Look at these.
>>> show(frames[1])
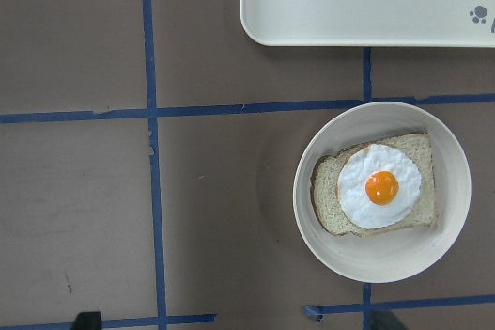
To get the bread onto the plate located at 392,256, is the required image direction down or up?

down

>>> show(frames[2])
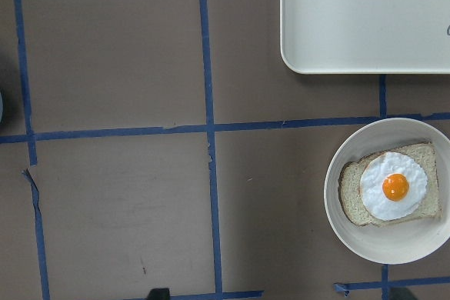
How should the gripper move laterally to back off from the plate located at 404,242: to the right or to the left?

left

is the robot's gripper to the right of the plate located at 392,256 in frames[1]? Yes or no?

no

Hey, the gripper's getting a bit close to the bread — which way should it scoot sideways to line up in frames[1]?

right

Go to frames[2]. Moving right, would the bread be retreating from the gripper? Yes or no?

yes

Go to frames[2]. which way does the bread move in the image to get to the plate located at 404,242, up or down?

down

